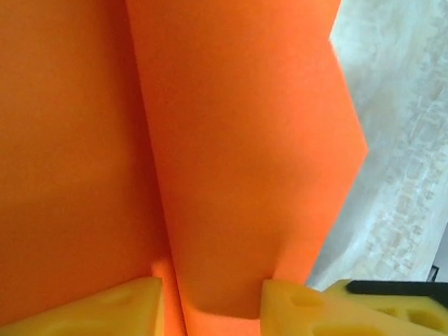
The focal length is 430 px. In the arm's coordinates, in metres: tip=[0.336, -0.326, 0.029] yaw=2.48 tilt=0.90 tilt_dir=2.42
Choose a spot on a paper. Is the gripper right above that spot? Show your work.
Paper: at (226, 150)
Spot straight below the gripper: (212, 298)
Error right in the image ≈ 0.004 m
Error up in the image ≈ 0.036 m
Image right, in the arm's axes = (cos(yaw), sin(yaw)) = (cos(2.48), sin(2.48)) = (-0.789, 0.614)
Image up, in the arm's axes = (-sin(yaw), cos(yaw)) = (-0.614, -0.789)
Move = error right × image right + error up × image up = 0.004 × (-0.789, 0.614) + 0.036 × (-0.614, -0.789) = (-0.025, -0.026) m
Target = tip + move = (0.336, -0.326) + (-0.025, -0.026) = (0.311, -0.352) m
Distance to move = √((-0.025)² + (-0.026)²) = 0.036 m
Lined up (within 0.02 m)? 0.036 ≥ 0.02, so no
